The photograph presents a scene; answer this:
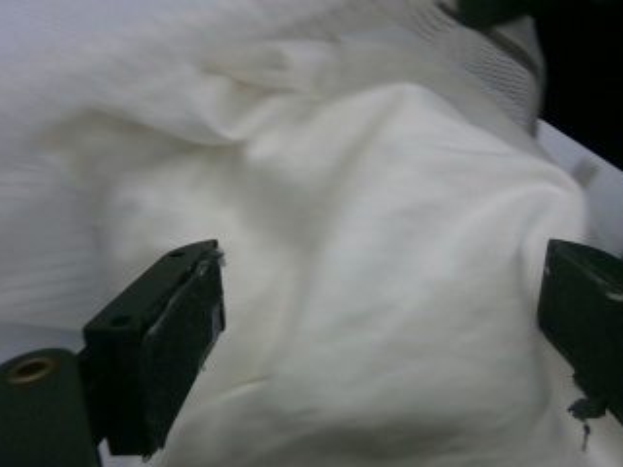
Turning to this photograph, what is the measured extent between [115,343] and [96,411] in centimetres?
1.0

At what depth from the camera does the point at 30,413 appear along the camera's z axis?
0.187 feet

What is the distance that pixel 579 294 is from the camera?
7.8 centimetres

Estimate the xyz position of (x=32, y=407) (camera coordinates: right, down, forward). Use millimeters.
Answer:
(-36, 23, 58)

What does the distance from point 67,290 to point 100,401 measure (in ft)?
0.511

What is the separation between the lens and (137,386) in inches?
2.67

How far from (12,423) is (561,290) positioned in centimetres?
9.4

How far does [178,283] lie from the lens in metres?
0.082

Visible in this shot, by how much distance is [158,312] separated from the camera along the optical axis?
7.4 centimetres

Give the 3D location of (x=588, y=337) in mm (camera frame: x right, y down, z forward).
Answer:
(52, 20, 75)

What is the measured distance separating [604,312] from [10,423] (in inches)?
3.59

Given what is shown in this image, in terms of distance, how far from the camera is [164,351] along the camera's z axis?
0.074 metres

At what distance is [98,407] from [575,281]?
8.7cm

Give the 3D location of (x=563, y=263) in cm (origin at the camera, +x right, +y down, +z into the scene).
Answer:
(5.3, 0.6, 8.3)

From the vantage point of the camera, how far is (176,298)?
79 millimetres

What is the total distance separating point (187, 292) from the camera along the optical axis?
0.270ft

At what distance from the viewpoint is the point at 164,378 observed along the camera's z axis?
2.92 inches
